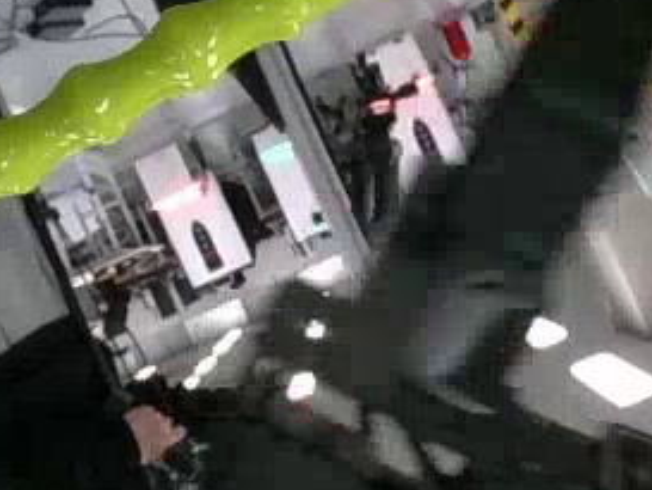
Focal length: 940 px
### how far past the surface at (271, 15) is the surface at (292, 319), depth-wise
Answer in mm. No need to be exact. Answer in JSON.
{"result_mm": 108}

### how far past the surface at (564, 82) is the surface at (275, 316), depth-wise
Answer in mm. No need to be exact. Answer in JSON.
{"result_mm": 55}

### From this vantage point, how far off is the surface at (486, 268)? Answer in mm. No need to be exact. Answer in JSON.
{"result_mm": 281}

